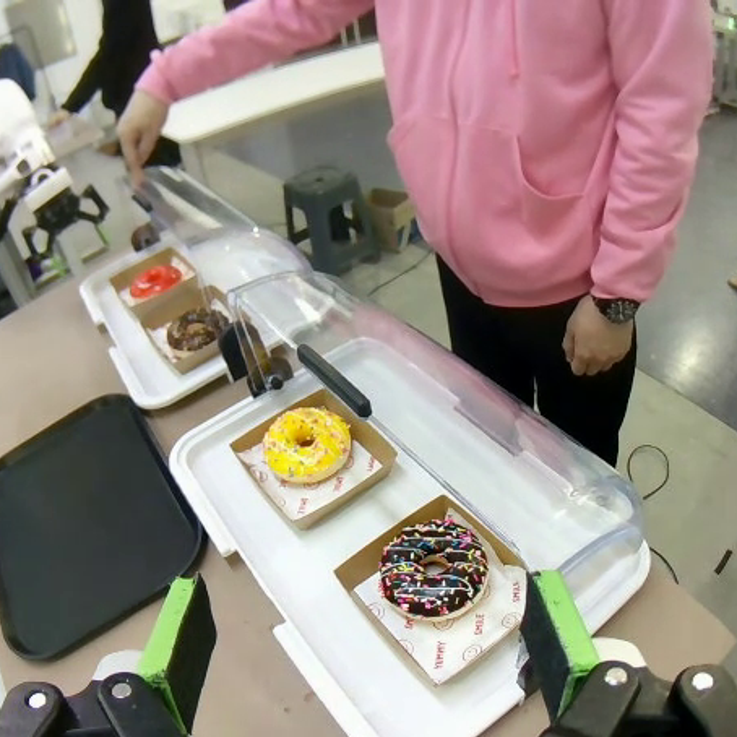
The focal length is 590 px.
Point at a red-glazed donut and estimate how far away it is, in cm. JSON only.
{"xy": [156, 280], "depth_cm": 95.0}
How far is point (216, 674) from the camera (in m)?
0.510
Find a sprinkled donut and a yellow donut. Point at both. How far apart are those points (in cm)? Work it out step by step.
Sprinkled donut: pixel (421, 593), depth ≈ 48.4 cm
Yellow donut: pixel (309, 439), depth ≈ 63.2 cm
Gap across the image ≈ 16.8 cm
Depth gap = 63.2 − 48.4 = 14.8 cm
Straight-line distance = √(gap across the image² + depth gap²) = √(16.8² + 14.8²) = 22.4 cm
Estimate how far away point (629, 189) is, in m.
0.519
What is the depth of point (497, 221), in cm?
62.8
